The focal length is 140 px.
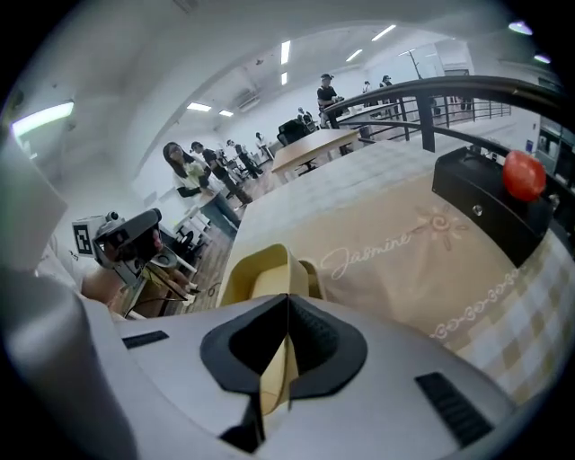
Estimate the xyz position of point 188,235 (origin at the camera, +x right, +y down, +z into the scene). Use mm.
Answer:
(-2263, 146, 2647)

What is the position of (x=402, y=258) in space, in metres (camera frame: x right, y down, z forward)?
(0.185, 0.047, 0.181)

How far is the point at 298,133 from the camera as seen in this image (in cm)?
247.3

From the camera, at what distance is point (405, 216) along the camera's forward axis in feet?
0.743

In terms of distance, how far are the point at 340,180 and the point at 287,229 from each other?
0.843 ft

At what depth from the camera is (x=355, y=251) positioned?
238 mm

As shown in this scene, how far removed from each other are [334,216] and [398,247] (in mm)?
167

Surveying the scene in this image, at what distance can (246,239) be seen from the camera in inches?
18.32

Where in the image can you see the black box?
(485, 207)

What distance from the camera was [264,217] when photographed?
1.682 ft

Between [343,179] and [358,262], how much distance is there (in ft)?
1.067

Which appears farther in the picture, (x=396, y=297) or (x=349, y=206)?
(x=349, y=206)

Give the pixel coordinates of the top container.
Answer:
(261, 274)

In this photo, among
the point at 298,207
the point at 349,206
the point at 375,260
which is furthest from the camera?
the point at 298,207

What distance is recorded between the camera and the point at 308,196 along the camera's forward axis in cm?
46.6

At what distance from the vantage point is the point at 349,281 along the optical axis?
0.673ft

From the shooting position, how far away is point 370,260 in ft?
0.690

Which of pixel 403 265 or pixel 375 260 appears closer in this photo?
pixel 403 265

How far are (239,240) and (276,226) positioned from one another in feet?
0.530
